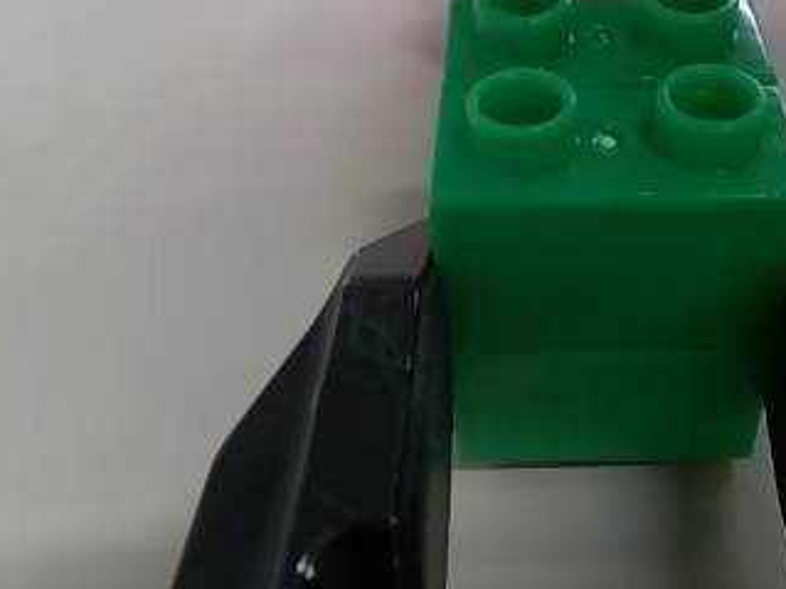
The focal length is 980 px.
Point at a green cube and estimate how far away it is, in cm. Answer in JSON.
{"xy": [622, 190], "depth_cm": 8.0}
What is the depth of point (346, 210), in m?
0.12
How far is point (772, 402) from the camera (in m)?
0.09
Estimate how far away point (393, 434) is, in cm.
6.7
